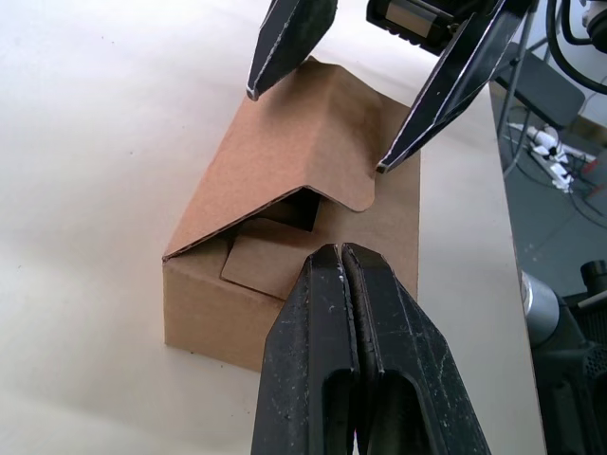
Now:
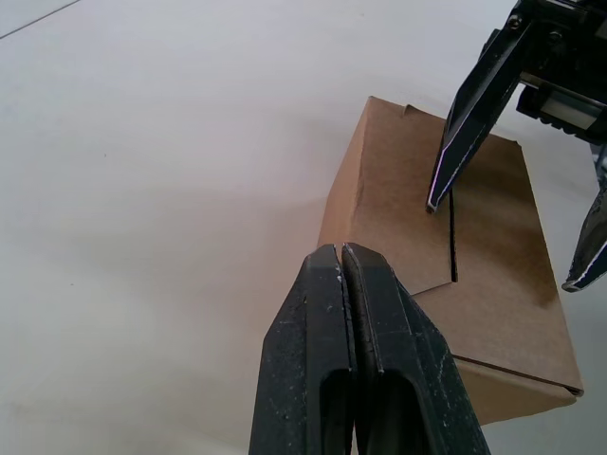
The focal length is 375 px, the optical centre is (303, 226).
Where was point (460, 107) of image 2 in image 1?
moved
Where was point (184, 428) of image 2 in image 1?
[57, 406]
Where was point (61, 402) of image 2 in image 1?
out of view
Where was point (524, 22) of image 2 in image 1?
out of view
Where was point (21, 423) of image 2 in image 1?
out of view
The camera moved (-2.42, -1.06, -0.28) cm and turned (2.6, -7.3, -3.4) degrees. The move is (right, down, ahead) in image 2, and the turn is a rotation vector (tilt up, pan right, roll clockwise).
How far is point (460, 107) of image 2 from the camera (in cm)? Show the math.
In image 1: it moved, so can't triangulate
Depth ~ 13.0 cm
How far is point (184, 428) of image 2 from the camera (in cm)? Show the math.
In image 1: (57, 406)
Lens distortion: small
Without the rotation = (57, 406) rotated by (-2.6, 7.3, 3.4) degrees = (106, 400)
Disparity in x = 106 - 184 = -78 px
Pixels from centre = 106 - 303 = -197 px
Depth = (focal length * move right - pixels from centre * move ahead) / disparity = (375 * (-2.42) - (-197) * (-0.28)) / (-78) = (-907.5 - 55.16) / (-78) = -962.66 / (-78) = 12.3 cm
